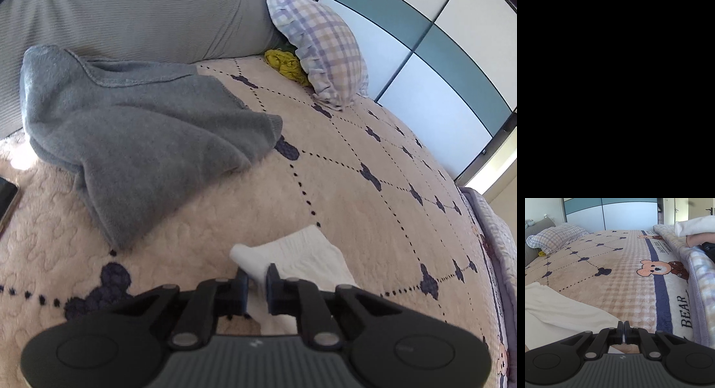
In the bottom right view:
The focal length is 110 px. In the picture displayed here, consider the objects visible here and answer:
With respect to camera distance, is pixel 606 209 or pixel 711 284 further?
pixel 606 209

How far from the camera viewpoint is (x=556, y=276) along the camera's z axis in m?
0.428

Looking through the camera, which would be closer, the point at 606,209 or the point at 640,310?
the point at 640,310

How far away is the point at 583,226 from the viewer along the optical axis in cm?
164.9

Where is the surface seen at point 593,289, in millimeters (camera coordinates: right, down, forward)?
(-83, -13, 328)

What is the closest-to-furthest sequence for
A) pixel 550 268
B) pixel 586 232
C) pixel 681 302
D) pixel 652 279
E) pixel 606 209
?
pixel 681 302 → pixel 652 279 → pixel 550 268 → pixel 586 232 → pixel 606 209

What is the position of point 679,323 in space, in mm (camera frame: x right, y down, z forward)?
(127, 64, 200)

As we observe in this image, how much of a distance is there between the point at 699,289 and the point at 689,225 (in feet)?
0.578

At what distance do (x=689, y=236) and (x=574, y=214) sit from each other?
209.5 centimetres

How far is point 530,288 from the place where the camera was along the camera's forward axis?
35.5cm

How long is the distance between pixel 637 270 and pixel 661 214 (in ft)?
5.532

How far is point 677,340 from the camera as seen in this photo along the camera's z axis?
0.220 feet

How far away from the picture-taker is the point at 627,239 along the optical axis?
807 millimetres

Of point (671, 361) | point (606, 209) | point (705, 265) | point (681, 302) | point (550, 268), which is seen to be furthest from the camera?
point (606, 209)

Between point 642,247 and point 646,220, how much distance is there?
129.3 cm

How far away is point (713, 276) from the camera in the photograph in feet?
0.532

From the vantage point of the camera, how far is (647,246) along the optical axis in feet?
2.003

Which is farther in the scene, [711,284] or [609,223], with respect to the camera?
[609,223]

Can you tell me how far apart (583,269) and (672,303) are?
1.222 feet

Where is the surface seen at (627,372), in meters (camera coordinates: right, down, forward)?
(0.004, 0.038, 0.043)

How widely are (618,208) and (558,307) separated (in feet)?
5.988

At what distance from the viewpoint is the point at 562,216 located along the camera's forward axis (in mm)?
1479

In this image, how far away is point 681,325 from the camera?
0.641 ft
